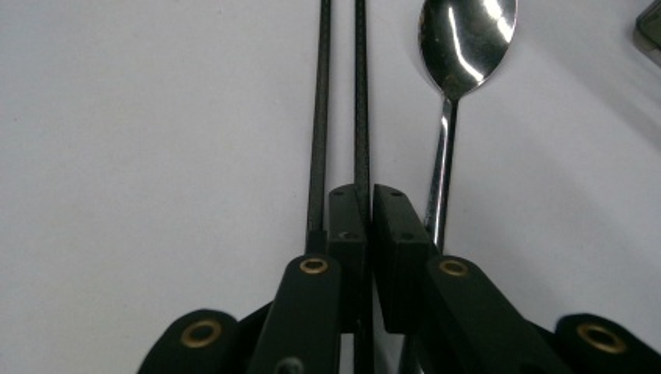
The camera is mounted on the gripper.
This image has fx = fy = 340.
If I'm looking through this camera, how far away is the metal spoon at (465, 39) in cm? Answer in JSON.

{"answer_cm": 12.7}

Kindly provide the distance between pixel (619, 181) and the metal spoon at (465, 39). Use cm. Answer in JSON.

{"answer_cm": 7.3}

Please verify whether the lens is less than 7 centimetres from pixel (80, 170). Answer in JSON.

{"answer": false}

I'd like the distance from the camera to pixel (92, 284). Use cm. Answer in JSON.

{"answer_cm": 10.6}

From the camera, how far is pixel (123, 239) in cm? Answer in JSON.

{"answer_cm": 11.2}

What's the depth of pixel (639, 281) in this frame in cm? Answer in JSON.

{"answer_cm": 10.2}

